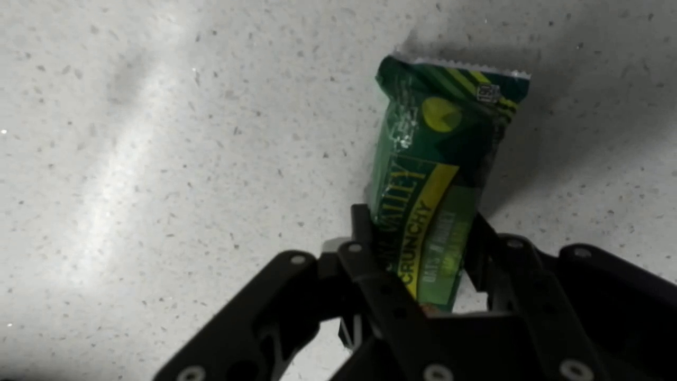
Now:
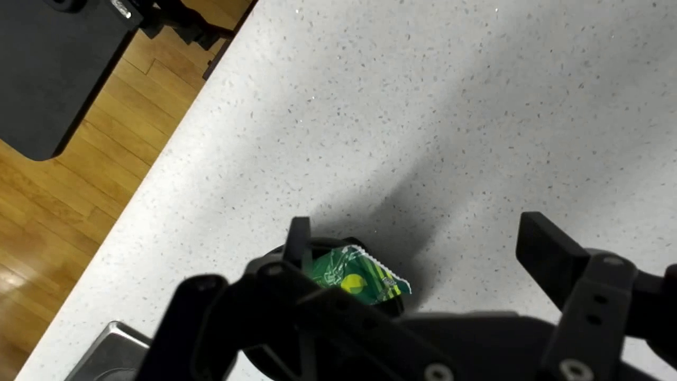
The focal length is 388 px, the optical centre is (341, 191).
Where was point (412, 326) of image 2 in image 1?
on the gripper
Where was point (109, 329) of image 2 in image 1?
out of view
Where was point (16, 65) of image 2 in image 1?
out of view
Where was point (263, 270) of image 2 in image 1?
on the gripper
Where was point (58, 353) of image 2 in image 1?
out of view
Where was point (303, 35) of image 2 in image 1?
out of view
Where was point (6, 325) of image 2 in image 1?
out of view
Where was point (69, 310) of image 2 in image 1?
out of view
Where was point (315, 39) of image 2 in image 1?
out of view
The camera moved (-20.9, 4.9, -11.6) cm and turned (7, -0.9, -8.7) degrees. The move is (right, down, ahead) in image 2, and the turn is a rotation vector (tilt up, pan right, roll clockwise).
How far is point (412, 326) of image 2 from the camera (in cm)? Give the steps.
In image 1: it moves with the camera, so can't triangulate
Depth by eye: about 9.1 cm
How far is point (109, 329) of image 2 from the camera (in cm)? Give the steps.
In image 1: out of view, so can't triangulate
Depth by eye: about 34.5 cm
